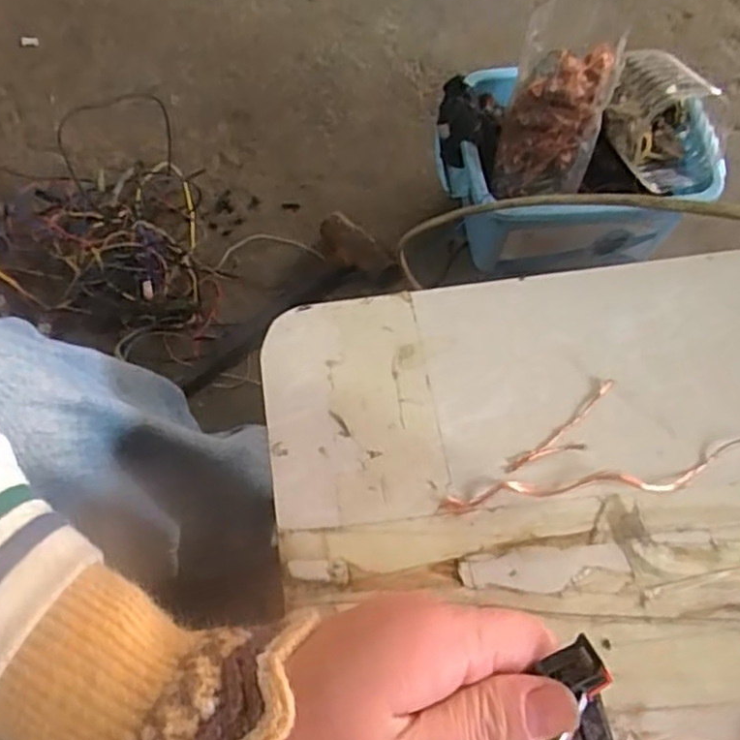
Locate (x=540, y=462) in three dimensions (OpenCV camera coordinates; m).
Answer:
(0.078, 0.042, 0.326)

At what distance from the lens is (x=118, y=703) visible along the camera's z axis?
0.196m

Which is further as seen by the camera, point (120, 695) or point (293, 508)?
point (293, 508)

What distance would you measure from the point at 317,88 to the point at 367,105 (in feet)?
0.248

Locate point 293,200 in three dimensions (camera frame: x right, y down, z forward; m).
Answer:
(-0.097, -0.217, 0.921)

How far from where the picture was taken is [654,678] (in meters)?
0.291

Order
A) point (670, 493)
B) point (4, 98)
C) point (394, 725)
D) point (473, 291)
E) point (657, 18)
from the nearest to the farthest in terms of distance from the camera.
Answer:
point (394, 725), point (670, 493), point (473, 291), point (4, 98), point (657, 18)

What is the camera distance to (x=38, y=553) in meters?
0.217

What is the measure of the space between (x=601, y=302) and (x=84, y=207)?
25.82 inches

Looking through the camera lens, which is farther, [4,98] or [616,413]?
[4,98]

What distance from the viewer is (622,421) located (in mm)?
334

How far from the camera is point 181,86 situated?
1.009 meters

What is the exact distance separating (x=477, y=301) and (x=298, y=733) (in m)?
0.228

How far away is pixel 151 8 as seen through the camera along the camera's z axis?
105.4 cm

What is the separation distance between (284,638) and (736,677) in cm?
19.7

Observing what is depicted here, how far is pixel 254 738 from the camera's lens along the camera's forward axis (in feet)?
0.616

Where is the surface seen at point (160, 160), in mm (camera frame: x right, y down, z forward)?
(-278, -278, 954)

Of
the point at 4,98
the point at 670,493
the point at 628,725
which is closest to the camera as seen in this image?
the point at 628,725

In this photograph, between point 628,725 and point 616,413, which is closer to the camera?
point 628,725

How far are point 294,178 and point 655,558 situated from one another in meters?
0.741

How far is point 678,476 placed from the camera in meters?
0.324

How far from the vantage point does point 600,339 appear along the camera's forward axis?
352 mm

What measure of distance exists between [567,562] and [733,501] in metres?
0.082
